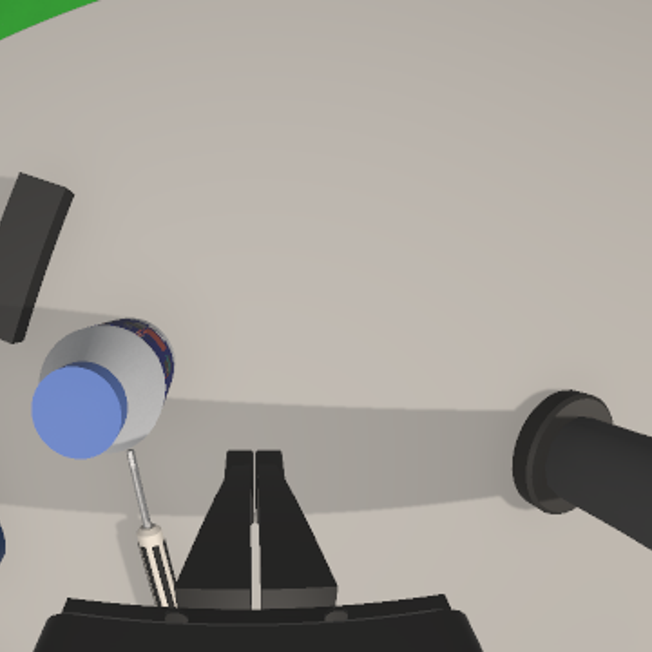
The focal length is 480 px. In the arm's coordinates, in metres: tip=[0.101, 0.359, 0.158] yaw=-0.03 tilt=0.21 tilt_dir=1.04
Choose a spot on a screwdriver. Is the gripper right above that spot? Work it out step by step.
Screwdriver: pixel (153, 547)
Spot straight below the gripper: (235, 408)
Offset right in the image ≈ -0.051 m
Offset up in the image ≈ -0.080 m
Image right, in the arm's axes = (cos(yaw), sin(yaw)) = (cos(-0.03), sin(-0.03)) = (1.000, -0.030)
Image up, in the arm's axes = (-sin(yaw), cos(yaw)) = (0.030, 1.000)
Move = offset right × image right + offset up × image up = -0.051 × (1.000, -0.030) + (-0.080) × (0.030, 1.000) = (-0.053, -0.078) m
New position = tip + move = (0.101, 0.359) + (-0.053, -0.078) = (0.048, 0.281) m
Distance to move = √((-0.053)² + (-0.078)²) = 0.094 m
Lined up (within 0.02 m)? 0.094 ≥ 0.02, so no
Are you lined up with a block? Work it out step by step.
Block: pixel (19, 258)
Spot straight below the gripper: (235, 408)
Offset right in the image ≈ -0.118 m
Offset up in the image ≈ 0.085 m
Image right, in the arm's axes = (cos(yaw), sin(yaw)) = (cos(-0.03), sin(-0.03)) = (1.000, -0.030)
Image up, in the arm's axes = (-sin(yaw), cos(yaw)) = (0.030, 1.000)
Move = offset right × image right + offset up × image up = -0.118 × (1.000, -0.030) + 0.085 × (0.030, 1.000) = (-0.115, 0.089) m
New position = tip + move = (0.101, 0.359) + (-0.115, 0.089) = (-0.014, 0.448) m
Distance to move = √((-0.115)² + 0.089²) = 0.145 m
Lined up (within 0.02 m)? 0.145 ≥ 0.02, so no
